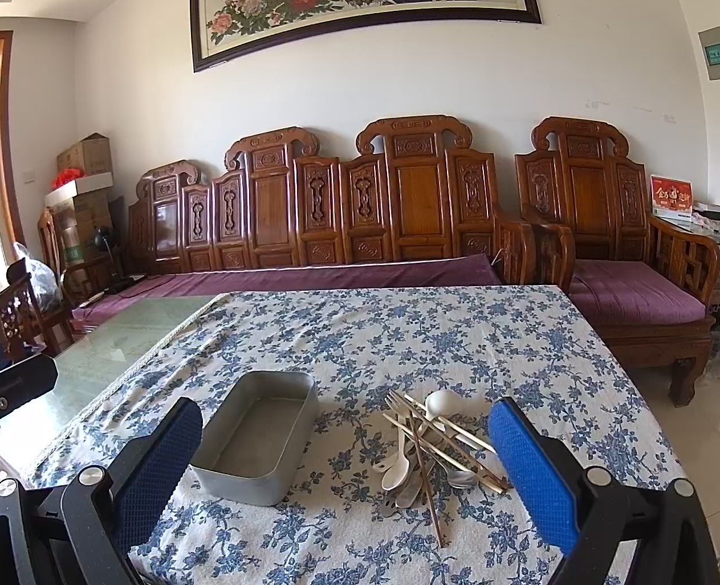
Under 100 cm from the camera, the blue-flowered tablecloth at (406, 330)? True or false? True.
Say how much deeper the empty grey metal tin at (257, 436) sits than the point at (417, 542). 17 cm.
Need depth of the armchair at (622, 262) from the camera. 123 cm.
